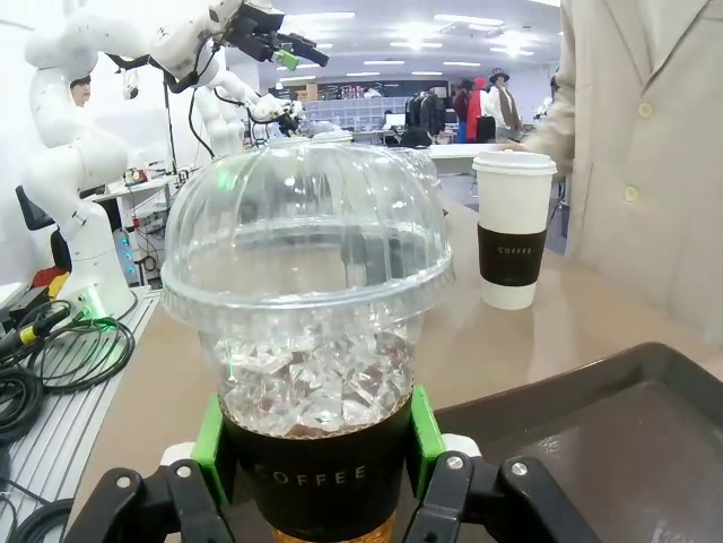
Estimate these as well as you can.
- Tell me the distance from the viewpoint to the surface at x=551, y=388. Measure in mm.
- 250 millimeters
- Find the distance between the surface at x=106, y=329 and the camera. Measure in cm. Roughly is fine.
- 75 centimeters
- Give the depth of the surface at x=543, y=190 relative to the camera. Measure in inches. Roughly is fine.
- 14 inches
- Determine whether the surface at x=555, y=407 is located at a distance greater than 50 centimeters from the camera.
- no
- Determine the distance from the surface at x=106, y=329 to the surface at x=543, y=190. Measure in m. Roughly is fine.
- 0.82 meters
